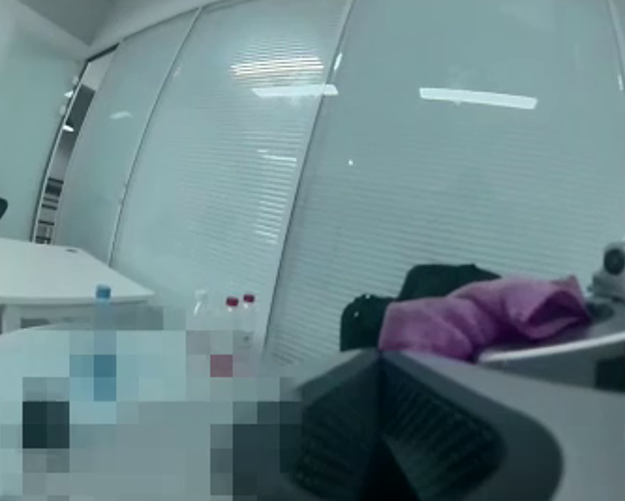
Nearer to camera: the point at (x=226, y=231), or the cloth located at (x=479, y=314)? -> cloth located at (x=479, y=314)
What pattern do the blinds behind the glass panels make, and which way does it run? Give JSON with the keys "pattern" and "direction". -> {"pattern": "thin parallel lines", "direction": "roughly horizontal"}
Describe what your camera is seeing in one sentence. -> A dark gripper is in the foreground of an office-like room, with purple and dark fabric on a surface to the right, plastic bottles and a white table to the left, glass panels with blinds behind, and the lower left heavily pixelated.
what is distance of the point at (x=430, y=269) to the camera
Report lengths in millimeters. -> 634
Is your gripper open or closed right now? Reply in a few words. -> It looks closed.
